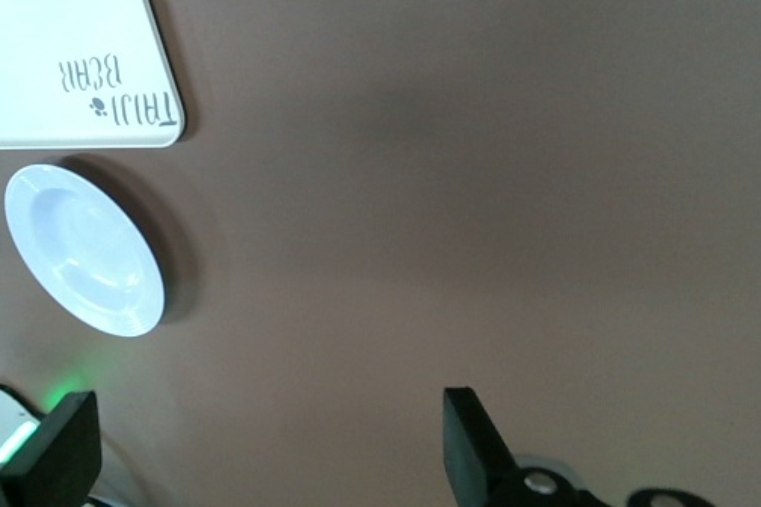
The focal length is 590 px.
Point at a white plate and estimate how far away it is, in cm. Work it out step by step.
Position in the image: (82, 246)
Edge pixels: (12, 177), (157, 322)
Apparent size = √((157 − 12)² + (322 − 177)²) = 205 px
Actual size ≈ 21.7 cm
Depth = focal length × actual size ÷ apparent size = 590 × 21.7 ÷ 205 = 62.5 cm
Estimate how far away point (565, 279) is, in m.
0.414
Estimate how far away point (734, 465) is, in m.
0.421
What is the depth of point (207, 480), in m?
0.818
